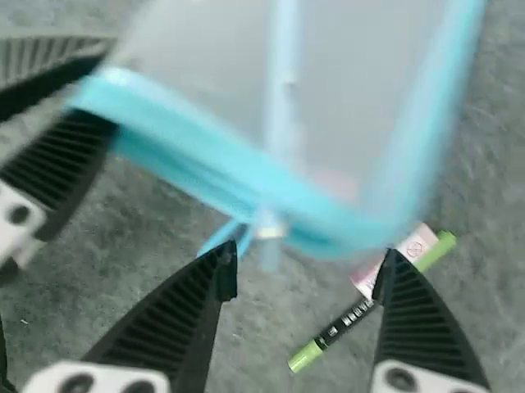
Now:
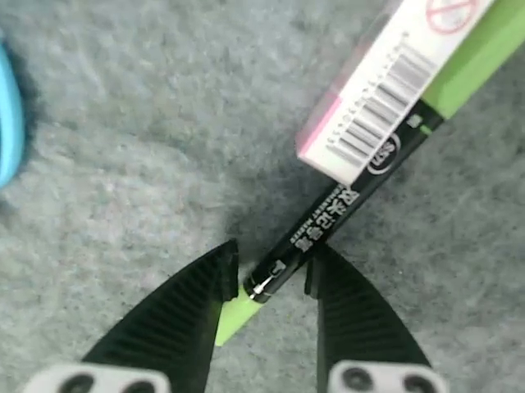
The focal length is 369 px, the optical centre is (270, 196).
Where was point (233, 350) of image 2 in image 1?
[281, 371]
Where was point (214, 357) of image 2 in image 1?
[270, 373]
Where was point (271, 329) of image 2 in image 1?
[305, 364]
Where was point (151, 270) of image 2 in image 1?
[262, 315]
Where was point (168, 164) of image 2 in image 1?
[295, 270]
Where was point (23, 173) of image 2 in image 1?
hidden
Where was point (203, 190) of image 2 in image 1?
[304, 285]
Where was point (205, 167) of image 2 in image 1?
[309, 276]
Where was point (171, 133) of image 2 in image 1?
[302, 258]
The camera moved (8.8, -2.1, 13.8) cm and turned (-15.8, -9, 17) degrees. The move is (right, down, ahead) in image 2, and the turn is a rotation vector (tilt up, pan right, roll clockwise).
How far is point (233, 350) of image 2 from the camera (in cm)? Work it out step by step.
Same point in image 1: (281, 371)
Lens distortion: small
Without the rotation = (281, 371) rotated by (15.8, 9, -17) degrees = (370, 244)
Shift in x = 370 - 233 = 137 px
Pixels from centre = 370 - 270 = 100 px
Depth = (focal length * move right - pixels from centre * move ahead) / shift = (369 * 8.8 - 100 * 13.8) / 137 = (3247.2 - 1380) / 137 = 1867.2 / 137 = 13.6 cm
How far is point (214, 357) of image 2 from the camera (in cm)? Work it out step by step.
Same point in image 1: (270, 373)
Lens distortion: small
Without the rotation = (270, 373) rotated by (15.8, 9, -17) degrees = (360, 248)
Shift in x = 360 - 214 = 146 px
Pixels from centre = 360 - 270 = 90 px
Depth = (focal length * move right - pixels from centre * move ahead) / shift = (369 * 8.8 - 90 * 13.8) / 146 = (3247.2 - 1242) / 146 = 2005.2 / 146 = 13.7 cm
